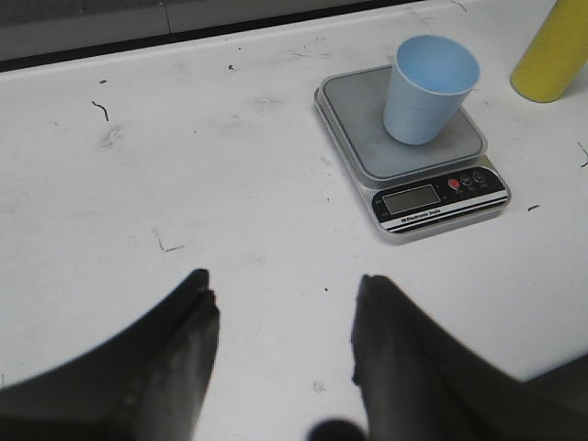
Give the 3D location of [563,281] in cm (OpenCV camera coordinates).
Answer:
(25.2, 7.6, 42.6)

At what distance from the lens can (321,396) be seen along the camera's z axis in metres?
0.355

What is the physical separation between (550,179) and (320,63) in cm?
29.6

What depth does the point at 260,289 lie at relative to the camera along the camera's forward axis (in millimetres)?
398

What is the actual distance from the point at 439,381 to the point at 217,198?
38.6 cm

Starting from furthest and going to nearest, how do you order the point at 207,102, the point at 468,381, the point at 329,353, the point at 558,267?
the point at 207,102
the point at 558,267
the point at 329,353
the point at 468,381

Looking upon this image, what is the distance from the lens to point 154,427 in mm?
73

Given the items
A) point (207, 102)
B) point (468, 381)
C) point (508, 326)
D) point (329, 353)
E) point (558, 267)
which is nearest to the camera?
point (468, 381)

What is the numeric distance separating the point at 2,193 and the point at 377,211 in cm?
35.5

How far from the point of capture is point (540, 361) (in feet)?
1.256

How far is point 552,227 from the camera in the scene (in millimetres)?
459

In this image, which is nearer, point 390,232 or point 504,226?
point 390,232

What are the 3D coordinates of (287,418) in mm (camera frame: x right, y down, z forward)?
(-6, 166, 344)

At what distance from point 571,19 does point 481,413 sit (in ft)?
1.742

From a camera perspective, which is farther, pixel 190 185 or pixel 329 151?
pixel 329 151

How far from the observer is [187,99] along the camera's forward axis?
1.688 ft

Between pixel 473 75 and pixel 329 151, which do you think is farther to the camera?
pixel 329 151

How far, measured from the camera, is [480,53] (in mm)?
600

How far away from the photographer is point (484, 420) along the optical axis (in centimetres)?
6.3

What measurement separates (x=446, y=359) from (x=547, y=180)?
1.581 ft

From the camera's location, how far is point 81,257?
40.2cm

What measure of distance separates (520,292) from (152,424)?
1.364ft

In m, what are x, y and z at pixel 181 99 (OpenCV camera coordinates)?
(-0.129, -0.114, 0.514)
